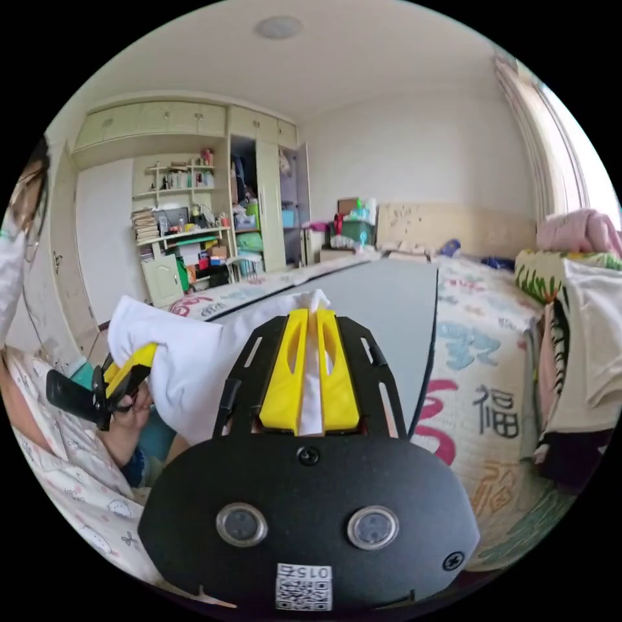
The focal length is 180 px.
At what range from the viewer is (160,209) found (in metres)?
2.341

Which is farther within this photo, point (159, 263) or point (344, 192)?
point (344, 192)

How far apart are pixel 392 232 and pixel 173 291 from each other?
13.070 ft

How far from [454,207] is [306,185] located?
3147 mm

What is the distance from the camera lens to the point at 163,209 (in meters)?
2.361

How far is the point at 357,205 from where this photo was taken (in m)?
3.015

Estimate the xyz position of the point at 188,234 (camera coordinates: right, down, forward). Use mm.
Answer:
(-2067, -1380, 2519)

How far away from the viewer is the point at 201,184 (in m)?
2.744

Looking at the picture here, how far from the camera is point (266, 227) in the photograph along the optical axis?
3.523m

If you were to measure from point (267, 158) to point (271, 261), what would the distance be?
7.668 feet

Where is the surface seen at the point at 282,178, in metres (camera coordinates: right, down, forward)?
(-0.667, -3.248, 3.590)

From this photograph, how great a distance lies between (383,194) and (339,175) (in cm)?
106.4

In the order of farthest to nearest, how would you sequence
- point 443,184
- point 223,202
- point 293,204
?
point 293,204, point 223,202, point 443,184

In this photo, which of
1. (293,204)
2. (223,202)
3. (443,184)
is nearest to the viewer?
(443,184)

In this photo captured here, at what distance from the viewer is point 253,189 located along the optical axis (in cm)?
320.6

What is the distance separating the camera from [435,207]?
7.683ft

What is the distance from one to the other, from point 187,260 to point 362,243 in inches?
124.95

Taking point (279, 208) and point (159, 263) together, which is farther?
point (279, 208)

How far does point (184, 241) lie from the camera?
8.528 ft

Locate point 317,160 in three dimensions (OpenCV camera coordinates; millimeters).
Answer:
(173, -3507, 3249)

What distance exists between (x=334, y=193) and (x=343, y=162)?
0.711 m

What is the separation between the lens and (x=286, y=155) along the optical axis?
11.125 ft

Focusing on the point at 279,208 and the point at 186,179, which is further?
the point at 279,208
